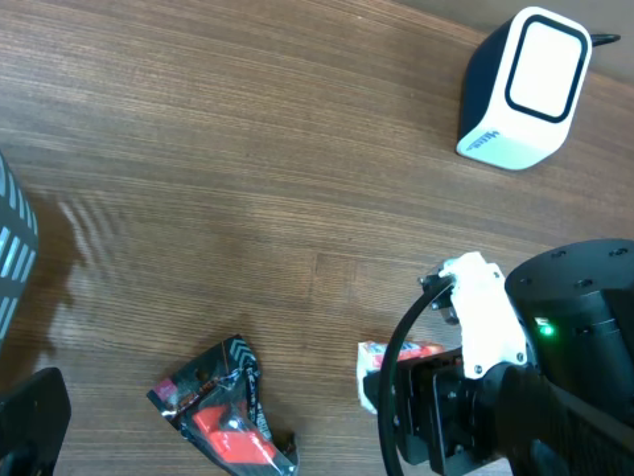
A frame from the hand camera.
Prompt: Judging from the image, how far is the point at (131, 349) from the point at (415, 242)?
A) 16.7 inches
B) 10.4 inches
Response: B

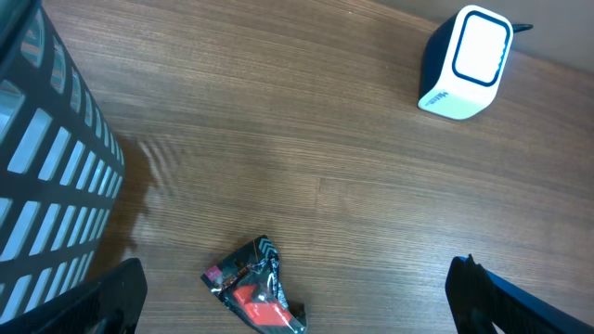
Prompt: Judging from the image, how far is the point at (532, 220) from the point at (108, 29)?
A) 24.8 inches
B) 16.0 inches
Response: A

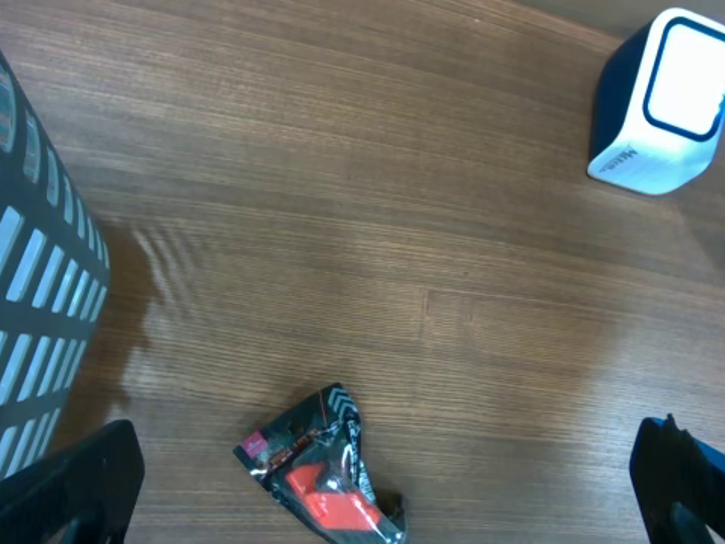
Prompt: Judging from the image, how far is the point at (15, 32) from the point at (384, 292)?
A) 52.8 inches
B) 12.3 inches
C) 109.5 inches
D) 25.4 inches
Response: B

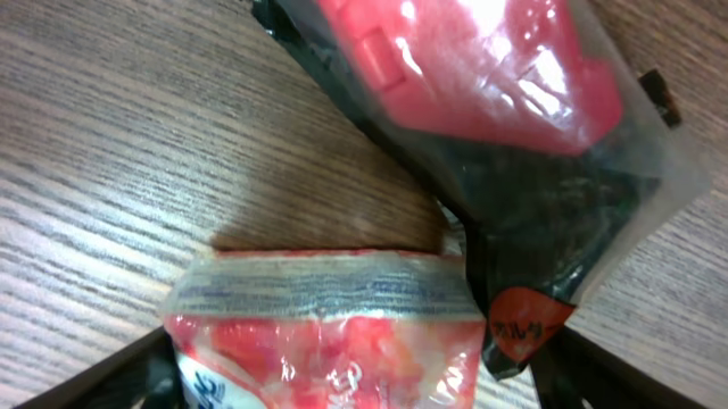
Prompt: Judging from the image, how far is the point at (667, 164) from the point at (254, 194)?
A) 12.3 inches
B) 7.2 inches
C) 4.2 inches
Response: C

